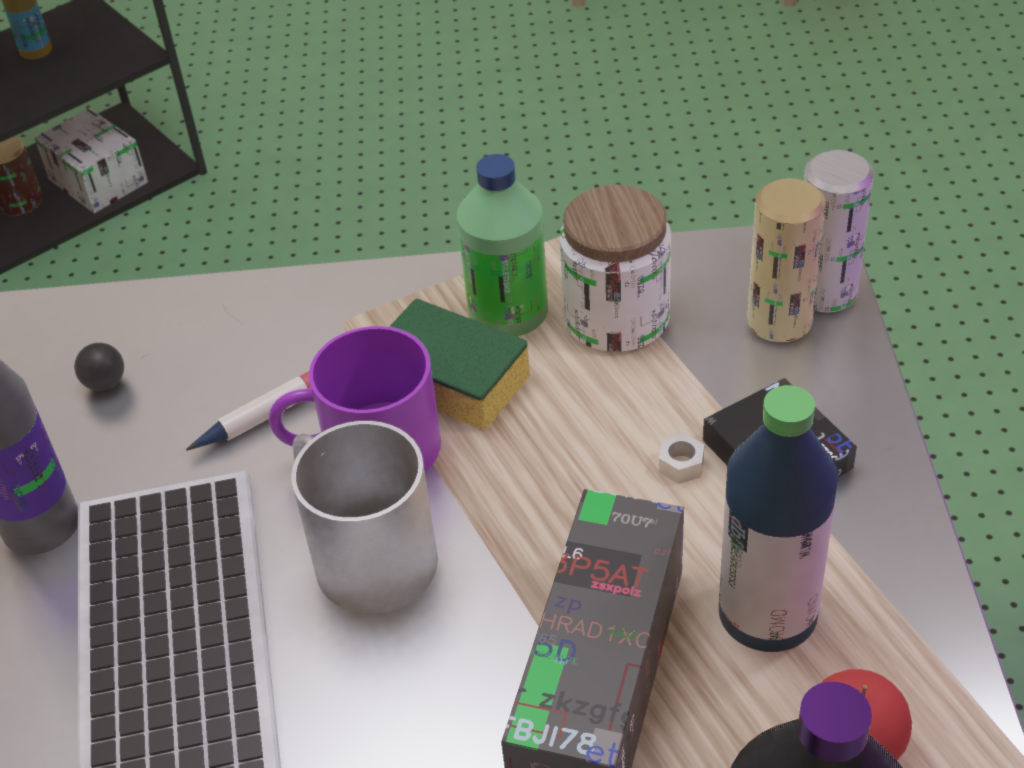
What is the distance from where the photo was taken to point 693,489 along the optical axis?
1130mm

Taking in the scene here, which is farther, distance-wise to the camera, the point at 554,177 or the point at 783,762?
the point at 554,177

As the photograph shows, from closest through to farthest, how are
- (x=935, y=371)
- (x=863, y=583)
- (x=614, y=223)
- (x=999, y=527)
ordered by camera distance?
1. (x=863, y=583)
2. (x=614, y=223)
3. (x=999, y=527)
4. (x=935, y=371)

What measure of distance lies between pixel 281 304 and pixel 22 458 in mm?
308

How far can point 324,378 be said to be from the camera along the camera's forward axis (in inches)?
45.28

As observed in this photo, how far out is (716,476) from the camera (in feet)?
3.733

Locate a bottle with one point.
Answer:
(503,250)

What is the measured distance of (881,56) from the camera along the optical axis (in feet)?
8.456

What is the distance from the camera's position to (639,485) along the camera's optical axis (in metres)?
1.136

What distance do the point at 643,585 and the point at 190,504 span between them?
0.364m

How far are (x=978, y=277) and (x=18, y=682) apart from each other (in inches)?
61.70

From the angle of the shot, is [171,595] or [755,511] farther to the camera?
[171,595]

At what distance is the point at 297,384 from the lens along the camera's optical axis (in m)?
1.208

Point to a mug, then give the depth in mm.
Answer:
(370, 383), 1190 mm

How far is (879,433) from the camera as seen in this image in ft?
3.799

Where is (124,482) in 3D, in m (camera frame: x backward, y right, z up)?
(-1.171, -0.302, -0.077)

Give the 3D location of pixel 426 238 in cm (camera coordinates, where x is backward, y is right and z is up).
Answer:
(-231.8, -13.2, 22.4)

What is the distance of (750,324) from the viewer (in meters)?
1.238

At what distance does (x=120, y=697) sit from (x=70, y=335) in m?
0.393
